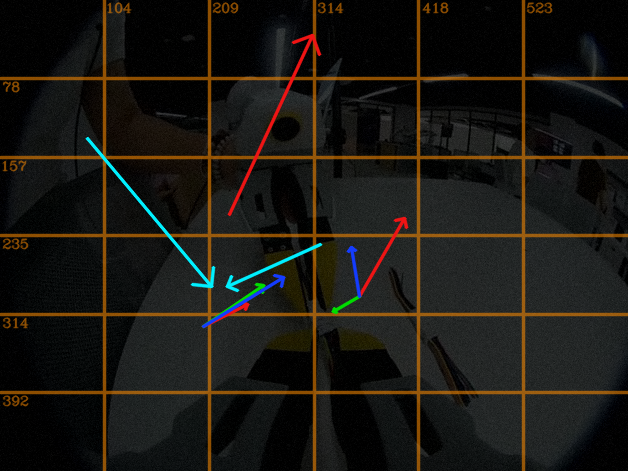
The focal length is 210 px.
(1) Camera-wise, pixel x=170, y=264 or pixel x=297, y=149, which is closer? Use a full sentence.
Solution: Pixel x=170, y=264 and pixel x=297, y=149 differ in depth, and the closer of them is pixel x=297, y=149.
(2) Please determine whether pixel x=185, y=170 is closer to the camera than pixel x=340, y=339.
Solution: No
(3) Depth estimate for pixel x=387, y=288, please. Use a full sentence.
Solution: The distance between the camera and pixel x=387, y=288 comes out to 7.8 inches.
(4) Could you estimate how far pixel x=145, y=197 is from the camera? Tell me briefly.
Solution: The distance from the camera to pixel x=145, y=197 is 9.4 inches.
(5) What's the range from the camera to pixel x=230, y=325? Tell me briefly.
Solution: The depth of pixel x=230, y=325 is 6.1 inches.
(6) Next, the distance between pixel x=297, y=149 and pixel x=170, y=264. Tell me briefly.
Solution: The 3D distance between pixel x=297, y=149 and pixel x=170, y=264 comes to 8.8 inches.
